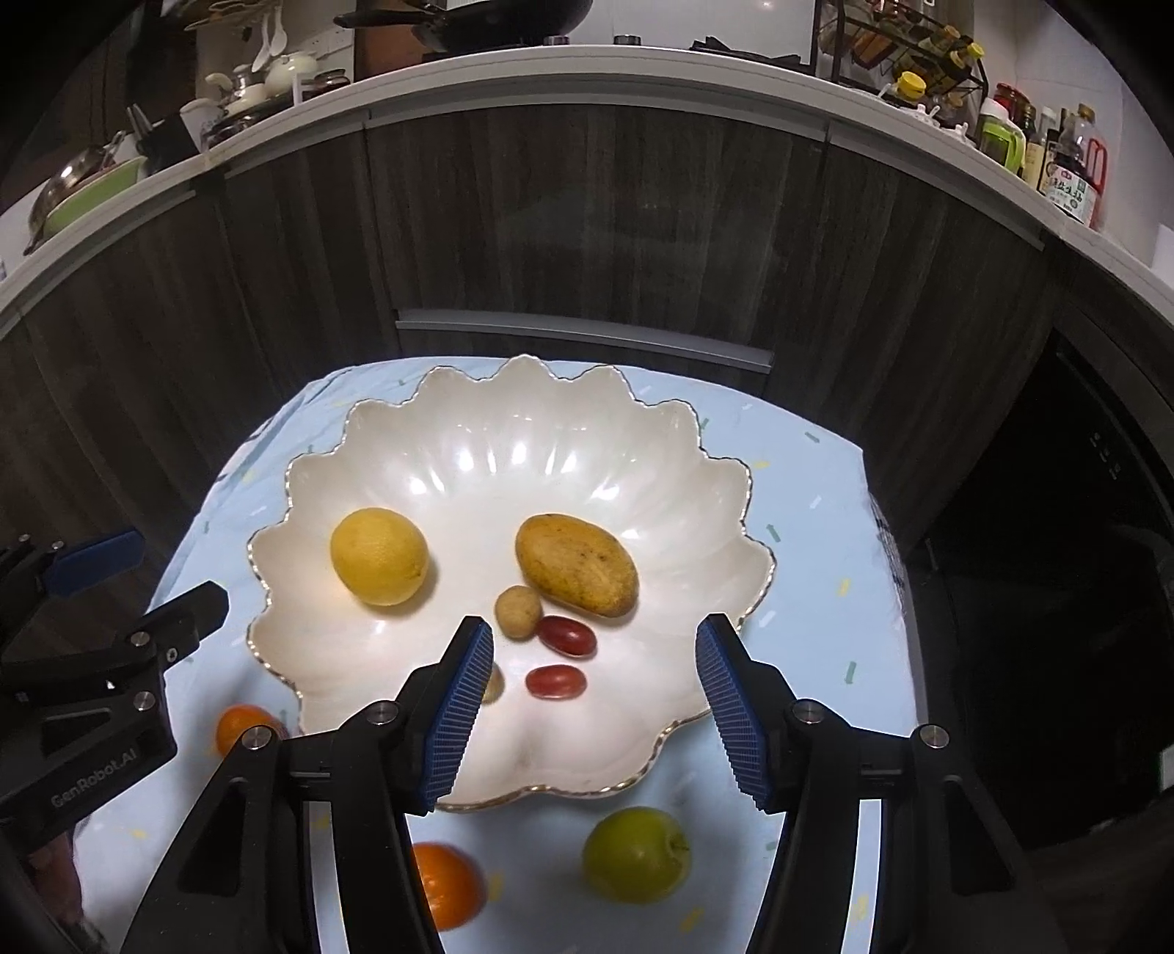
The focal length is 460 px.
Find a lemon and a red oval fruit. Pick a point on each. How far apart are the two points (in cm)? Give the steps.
Lemon: pixel (376, 548), depth ≈ 22.0 cm
Red oval fruit: pixel (560, 634), depth ≈ 23.1 cm
Offset in the image plane ≈ 10.7 cm
Depth offset = 23.1 - 22.0 = 1.1 cm
Total distance = √(offset in the image plane² + depth offset²) = √(10.7² + 1.1²) = 10.8 cm
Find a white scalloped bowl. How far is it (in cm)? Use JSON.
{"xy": [467, 459], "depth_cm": 31.3}
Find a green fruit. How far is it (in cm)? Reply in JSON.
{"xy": [637, 859], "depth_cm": 14.1}
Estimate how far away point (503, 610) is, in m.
0.23
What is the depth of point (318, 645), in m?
0.21
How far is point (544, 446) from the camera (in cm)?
31.5
